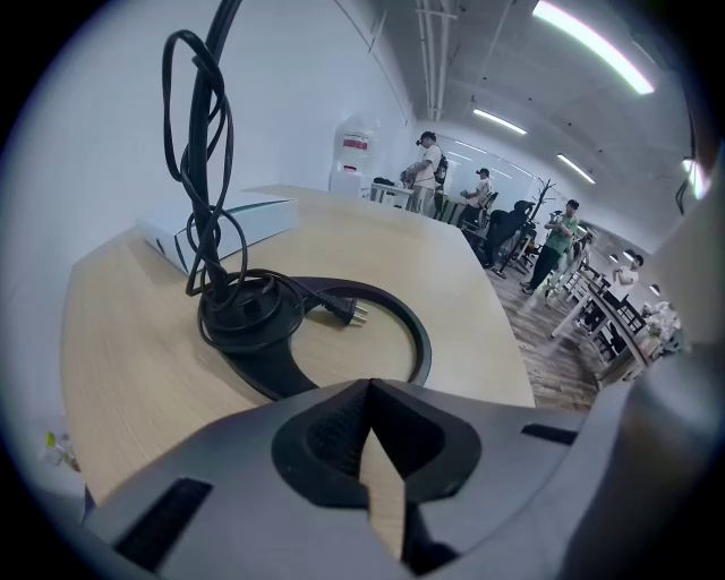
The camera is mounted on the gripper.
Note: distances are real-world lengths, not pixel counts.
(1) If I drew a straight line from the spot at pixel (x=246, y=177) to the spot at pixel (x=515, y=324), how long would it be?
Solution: roughly 255.4 centimetres
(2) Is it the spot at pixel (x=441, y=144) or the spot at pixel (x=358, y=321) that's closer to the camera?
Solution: Pretty sure it's the spot at pixel (x=358, y=321).
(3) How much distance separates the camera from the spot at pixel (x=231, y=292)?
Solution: 13.3 centimetres or so.
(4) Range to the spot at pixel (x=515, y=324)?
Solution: Around 150.1 centimetres.
